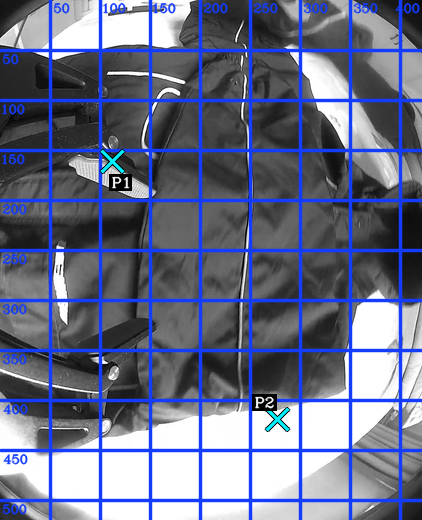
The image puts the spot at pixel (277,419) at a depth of 19.0 centimetres.
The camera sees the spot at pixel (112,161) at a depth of 6.7 centimetres.
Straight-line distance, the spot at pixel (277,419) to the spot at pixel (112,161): 31.1 centimetres.
